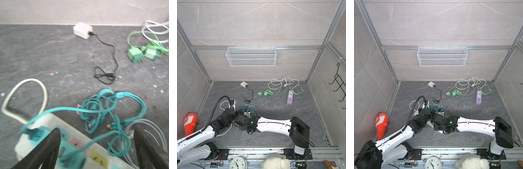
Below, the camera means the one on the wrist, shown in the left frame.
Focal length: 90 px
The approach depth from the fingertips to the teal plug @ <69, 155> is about 13 millimeters.
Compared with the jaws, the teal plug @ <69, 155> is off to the left.
